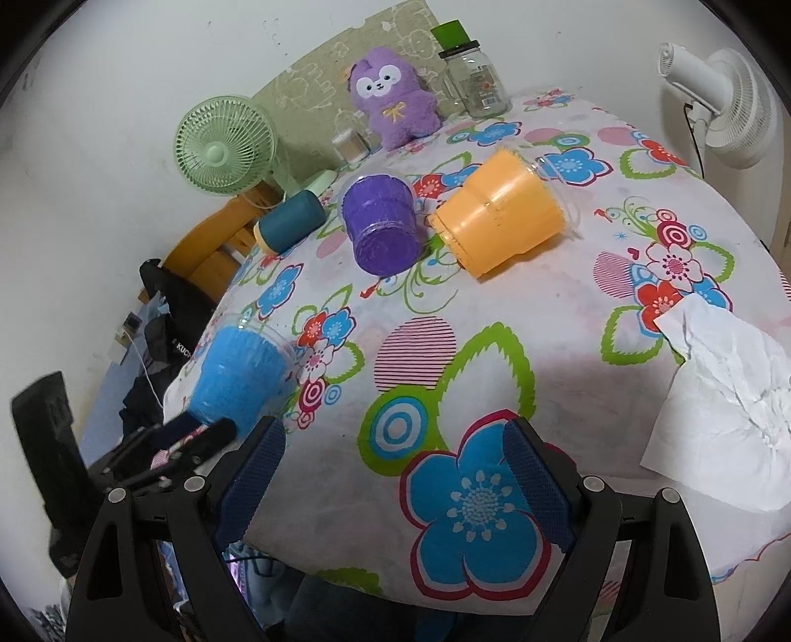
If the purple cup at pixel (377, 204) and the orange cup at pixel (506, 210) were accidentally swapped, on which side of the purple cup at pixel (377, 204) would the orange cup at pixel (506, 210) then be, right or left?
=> Left
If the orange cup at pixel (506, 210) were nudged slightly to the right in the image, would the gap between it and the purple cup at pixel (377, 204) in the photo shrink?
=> No
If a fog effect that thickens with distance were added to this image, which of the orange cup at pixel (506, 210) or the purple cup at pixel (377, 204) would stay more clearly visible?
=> The orange cup
